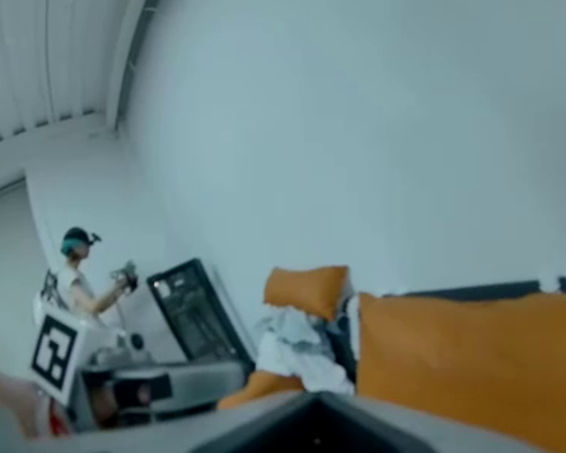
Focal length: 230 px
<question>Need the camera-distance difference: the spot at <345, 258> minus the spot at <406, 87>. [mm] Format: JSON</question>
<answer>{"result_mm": 243}</answer>
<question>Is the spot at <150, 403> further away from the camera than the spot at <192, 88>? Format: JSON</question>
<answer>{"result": false}</answer>
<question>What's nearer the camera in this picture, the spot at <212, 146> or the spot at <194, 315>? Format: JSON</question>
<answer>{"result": "spot at <212, 146>"}</answer>
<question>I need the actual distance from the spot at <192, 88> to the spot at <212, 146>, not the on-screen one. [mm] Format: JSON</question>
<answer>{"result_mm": 364}</answer>
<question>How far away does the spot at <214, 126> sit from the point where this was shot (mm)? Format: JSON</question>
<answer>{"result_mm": 1095}</answer>
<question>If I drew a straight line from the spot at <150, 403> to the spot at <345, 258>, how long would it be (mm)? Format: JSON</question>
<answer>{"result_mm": 676}</answer>
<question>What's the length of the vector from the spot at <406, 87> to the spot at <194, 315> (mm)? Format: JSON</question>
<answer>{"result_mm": 1579}</answer>
